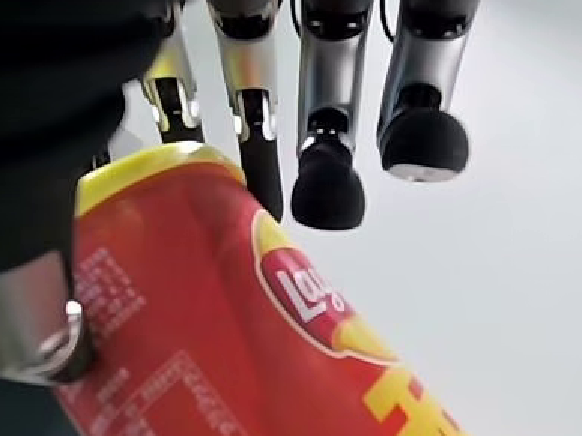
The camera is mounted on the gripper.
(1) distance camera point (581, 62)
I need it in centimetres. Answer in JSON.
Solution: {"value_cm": 135.6}
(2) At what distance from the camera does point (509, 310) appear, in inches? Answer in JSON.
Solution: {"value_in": 32.1}
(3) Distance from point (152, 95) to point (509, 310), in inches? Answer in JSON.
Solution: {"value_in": 32.0}
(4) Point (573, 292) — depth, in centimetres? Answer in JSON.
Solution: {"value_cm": 87.4}
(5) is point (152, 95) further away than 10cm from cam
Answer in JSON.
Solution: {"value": true}
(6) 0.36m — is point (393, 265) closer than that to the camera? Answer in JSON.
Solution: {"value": false}
